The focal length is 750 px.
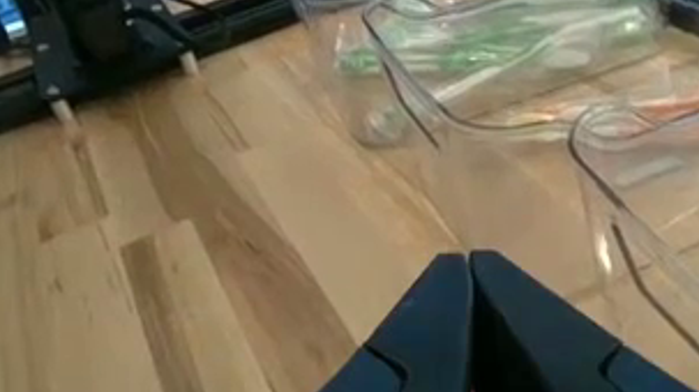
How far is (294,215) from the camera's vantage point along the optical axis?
44.4cm

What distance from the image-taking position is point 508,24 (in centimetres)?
51.4

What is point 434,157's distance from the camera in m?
0.456

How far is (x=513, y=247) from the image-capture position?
0.377m

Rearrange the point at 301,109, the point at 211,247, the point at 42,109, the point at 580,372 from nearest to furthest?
1. the point at 580,372
2. the point at 211,247
3. the point at 301,109
4. the point at 42,109

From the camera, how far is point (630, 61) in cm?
49.3

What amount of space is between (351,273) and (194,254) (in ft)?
0.324

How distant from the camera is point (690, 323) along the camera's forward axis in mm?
313

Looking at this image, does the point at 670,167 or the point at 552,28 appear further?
the point at 552,28

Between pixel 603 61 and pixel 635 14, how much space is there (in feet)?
0.135

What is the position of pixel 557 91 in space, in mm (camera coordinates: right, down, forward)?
(138, -69, 482)

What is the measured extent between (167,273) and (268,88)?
0.661ft

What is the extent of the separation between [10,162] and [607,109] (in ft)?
1.407

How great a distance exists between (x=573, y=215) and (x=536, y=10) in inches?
7.42

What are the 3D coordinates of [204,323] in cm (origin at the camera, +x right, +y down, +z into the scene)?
(-7.2, 6.4, 38.7)

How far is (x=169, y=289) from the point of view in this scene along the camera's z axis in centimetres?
41.5

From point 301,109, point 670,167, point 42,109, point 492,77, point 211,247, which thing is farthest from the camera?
point 42,109

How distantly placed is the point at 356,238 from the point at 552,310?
0.331 meters

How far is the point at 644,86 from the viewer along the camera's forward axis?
467 mm

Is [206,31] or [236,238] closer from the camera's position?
[236,238]

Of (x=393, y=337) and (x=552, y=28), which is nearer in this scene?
(x=393, y=337)

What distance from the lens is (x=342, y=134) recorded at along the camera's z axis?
503mm

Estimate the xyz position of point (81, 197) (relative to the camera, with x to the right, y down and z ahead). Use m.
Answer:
(-0.176, 0.000, 0.510)
